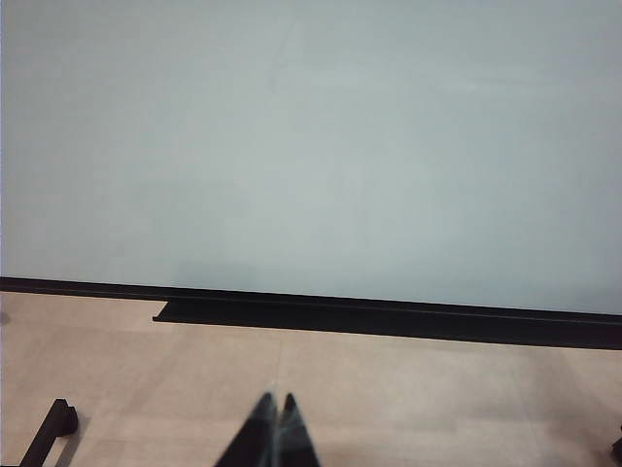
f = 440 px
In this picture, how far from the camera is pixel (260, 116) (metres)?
0.518 m
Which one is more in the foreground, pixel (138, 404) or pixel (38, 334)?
pixel (138, 404)
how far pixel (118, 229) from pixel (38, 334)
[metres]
0.165 m
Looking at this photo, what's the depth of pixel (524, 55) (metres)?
0.471 m
